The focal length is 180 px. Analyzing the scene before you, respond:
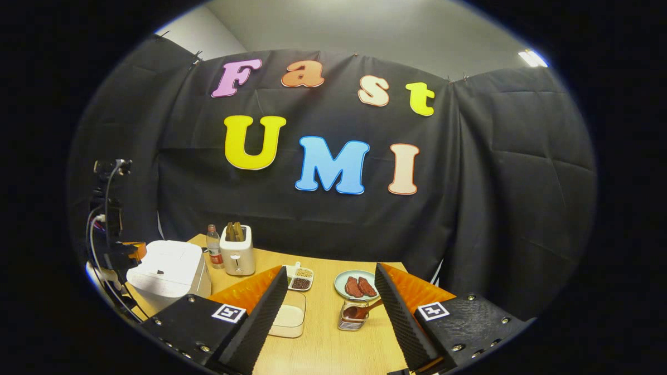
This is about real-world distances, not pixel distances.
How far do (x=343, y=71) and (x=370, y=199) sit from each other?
2.704ft

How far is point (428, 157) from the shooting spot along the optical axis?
2.963 ft

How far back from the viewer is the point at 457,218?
0.841 m

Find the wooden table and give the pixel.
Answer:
(329,354)

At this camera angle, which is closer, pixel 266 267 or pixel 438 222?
pixel 266 267

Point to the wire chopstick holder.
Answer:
(353, 323)

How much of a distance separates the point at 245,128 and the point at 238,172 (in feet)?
0.813

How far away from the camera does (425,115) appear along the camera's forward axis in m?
0.885

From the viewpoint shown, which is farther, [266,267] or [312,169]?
[312,169]

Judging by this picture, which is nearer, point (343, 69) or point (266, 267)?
point (266, 267)

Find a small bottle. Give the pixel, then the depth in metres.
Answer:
(213, 248), 0.524 metres

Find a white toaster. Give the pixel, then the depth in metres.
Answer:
(236, 251), 0.513 metres

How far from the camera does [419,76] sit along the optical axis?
86.8 centimetres

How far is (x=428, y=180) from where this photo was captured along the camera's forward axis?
2.993 feet

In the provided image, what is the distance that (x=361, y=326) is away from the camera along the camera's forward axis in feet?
1.150

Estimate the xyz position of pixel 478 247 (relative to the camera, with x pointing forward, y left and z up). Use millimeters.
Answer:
(642, -750, -340)

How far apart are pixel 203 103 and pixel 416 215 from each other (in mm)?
1414

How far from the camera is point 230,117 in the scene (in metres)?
0.744

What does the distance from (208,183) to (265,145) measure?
14.94 inches

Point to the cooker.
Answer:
(165, 269)

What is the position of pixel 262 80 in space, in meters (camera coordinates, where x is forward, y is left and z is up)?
(0.746, 0.377, 0.659)

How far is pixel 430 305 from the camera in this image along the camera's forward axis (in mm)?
62
